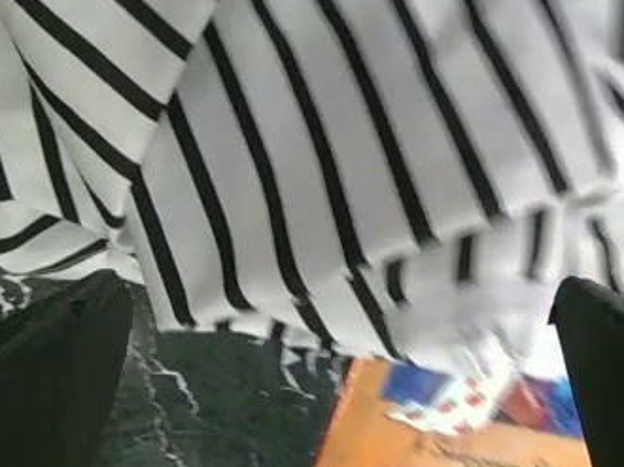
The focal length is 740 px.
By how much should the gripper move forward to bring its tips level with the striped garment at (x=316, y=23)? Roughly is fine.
9 cm.

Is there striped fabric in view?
Yes, there is.

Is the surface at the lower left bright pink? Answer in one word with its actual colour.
Dark

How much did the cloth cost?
I can't tell the cloth's price from a photo.

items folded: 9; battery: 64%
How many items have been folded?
9 items

